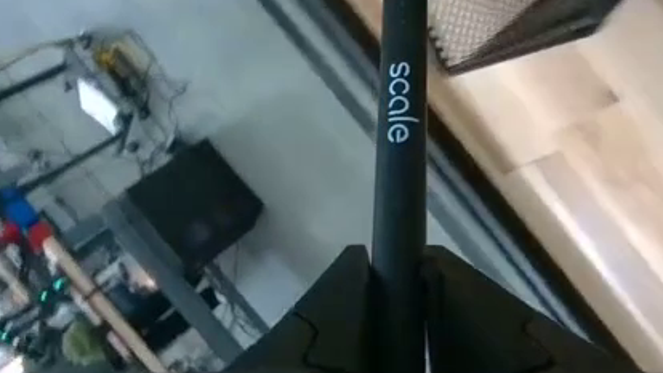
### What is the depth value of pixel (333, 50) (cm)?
33 cm

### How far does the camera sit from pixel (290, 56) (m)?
1.72 m

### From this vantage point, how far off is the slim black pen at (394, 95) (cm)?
11 cm

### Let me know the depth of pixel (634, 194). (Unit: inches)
10 in

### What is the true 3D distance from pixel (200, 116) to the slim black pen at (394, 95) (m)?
2.37 m

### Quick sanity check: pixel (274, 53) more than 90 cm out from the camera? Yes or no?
yes

